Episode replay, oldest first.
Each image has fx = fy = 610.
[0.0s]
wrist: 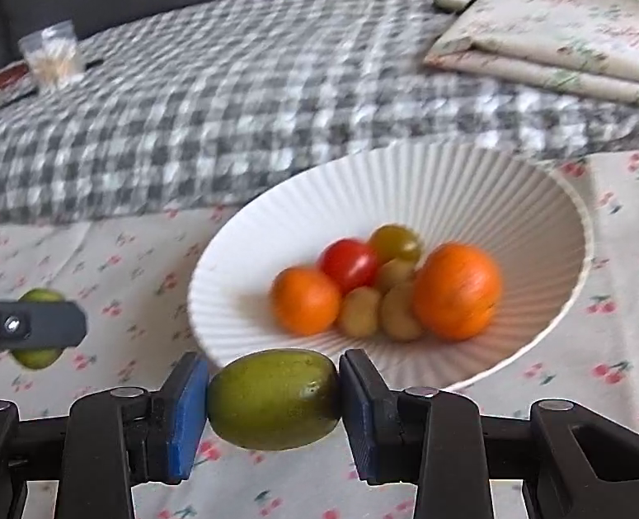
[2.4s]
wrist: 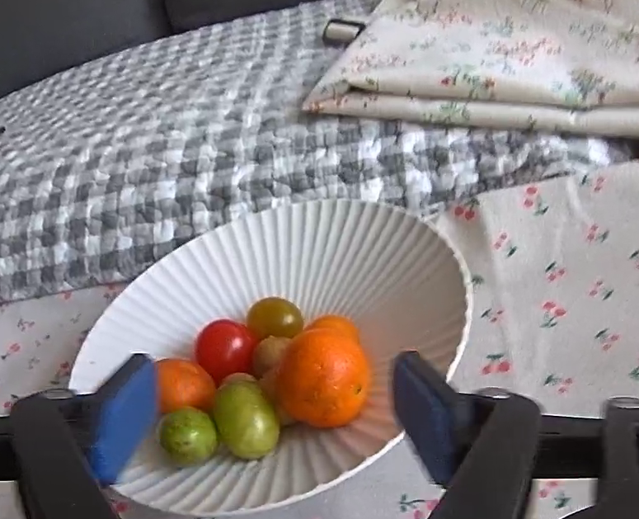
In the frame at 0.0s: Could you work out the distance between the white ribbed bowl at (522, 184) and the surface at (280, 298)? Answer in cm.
Looks like 15.7 cm.
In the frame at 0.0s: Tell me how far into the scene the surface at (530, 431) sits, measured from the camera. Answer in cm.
It's roughly 9.0 cm from the lens.
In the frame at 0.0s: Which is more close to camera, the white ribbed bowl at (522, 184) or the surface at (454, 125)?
The nearer one is the white ribbed bowl at (522, 184).
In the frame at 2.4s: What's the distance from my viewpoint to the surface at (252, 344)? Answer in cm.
That's 31.9 cm.
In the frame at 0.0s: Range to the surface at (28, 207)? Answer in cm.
Approximately 53.9 cm.
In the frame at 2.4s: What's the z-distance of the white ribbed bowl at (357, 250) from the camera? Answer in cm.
Approximately 35.5 cm.
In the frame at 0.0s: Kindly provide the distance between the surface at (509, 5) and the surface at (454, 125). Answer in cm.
I'd say 18.9 cm.
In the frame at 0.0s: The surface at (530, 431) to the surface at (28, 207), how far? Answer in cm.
Around 55.0 cm.
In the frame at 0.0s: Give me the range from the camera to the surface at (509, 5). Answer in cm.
Looks like 51.9 cm.
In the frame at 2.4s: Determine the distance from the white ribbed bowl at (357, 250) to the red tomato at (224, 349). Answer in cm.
~9.7 cm
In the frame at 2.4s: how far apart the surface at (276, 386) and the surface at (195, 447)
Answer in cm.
My estimate is 4.5 cm.
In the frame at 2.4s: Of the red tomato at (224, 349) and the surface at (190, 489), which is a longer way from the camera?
That's the red tomato at (224, 349).
